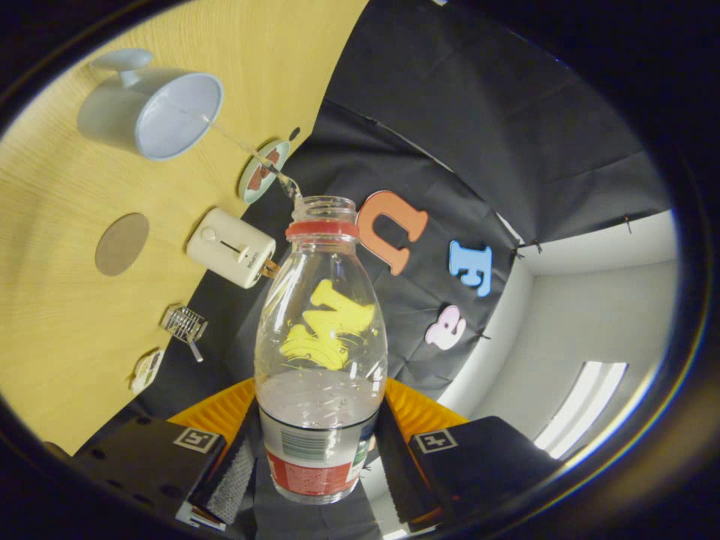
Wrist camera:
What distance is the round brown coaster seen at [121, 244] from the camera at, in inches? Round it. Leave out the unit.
8
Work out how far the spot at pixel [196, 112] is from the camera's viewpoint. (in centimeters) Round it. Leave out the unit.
11
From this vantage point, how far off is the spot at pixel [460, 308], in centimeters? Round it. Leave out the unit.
122
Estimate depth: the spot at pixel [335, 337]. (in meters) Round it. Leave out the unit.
0.09
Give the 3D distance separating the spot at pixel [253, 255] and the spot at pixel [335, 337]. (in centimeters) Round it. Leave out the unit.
41
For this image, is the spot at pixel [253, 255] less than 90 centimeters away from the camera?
Yes
